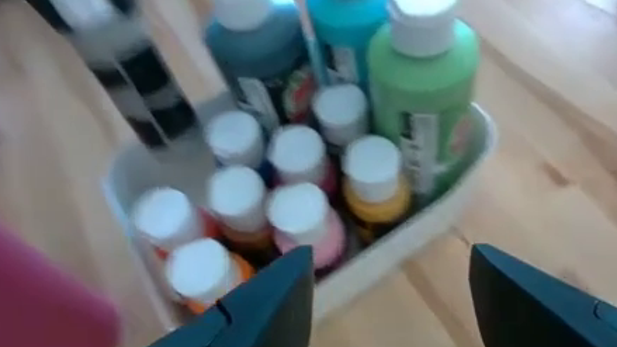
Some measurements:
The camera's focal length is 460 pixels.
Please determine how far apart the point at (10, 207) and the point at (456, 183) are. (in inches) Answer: Somewhere around 13.5 in.
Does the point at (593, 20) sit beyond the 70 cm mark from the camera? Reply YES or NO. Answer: NO
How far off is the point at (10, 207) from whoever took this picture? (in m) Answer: Estimated at 0.384 m.
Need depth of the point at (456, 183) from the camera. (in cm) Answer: The depth is 25.8 cm.
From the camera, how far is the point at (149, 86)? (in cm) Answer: Depth: 23.8 cm.
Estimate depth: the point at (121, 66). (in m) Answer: Roughly 0.229 m.
